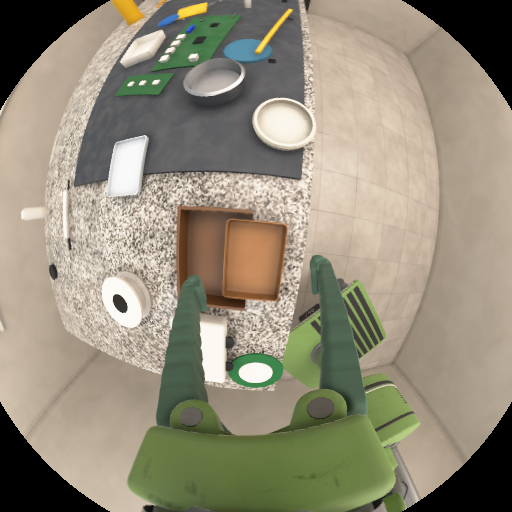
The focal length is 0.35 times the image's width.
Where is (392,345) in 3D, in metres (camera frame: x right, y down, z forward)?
(1.590, 1.043, 1.449)

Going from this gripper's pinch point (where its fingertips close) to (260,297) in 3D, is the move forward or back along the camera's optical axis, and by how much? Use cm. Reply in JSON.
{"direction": "forward", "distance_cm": 17.8}

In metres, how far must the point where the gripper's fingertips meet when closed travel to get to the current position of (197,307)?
0.086

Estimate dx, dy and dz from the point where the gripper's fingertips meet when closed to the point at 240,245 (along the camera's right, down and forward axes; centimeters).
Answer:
(-3.6, -5.5, 17.0)

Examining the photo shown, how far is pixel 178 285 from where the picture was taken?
37.0cm

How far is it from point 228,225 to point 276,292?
19.4 centimetres

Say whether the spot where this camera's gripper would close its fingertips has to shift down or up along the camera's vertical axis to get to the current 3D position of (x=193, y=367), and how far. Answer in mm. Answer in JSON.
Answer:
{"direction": "down", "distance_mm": 28}

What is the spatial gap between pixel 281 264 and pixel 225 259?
12.4 centimetres

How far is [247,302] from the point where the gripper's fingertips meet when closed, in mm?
229

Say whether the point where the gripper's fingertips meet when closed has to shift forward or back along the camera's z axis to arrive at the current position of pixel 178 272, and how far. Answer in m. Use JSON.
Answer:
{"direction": "forward", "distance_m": 0.132}

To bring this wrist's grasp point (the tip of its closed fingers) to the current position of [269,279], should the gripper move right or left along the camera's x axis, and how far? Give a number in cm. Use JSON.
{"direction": "right", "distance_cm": 3.1}

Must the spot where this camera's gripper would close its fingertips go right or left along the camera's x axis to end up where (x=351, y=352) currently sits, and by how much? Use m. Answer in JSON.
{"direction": "right", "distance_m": 0.043}

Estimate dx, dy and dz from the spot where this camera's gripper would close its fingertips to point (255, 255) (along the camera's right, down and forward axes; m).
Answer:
(-0.002, -0.032, 0.175)

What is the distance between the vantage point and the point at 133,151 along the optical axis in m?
0.336

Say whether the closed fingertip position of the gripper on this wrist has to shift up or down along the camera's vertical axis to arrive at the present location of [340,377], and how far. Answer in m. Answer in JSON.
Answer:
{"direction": "down", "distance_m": 0.018}

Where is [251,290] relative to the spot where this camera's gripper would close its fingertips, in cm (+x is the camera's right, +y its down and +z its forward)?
(-1.2, 5.3, 19.4)

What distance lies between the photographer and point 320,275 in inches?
6.77

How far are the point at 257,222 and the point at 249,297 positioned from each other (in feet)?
0.565

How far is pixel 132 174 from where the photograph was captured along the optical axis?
351mm

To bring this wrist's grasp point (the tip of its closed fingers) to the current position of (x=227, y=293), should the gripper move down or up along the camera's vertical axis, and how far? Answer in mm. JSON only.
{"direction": "down", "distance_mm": 58}
